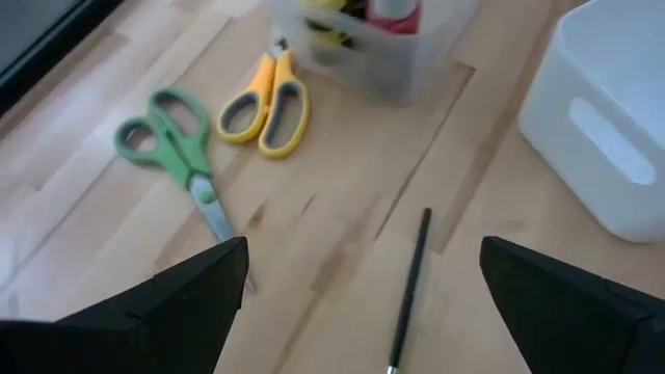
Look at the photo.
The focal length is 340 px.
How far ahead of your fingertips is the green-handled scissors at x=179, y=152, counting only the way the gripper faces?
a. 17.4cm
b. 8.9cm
a
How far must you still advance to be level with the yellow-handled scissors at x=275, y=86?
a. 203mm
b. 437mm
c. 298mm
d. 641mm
a
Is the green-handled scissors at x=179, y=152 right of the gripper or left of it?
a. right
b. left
b
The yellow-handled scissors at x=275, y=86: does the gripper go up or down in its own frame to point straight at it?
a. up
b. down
a
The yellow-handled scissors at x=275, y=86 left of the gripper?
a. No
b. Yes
b
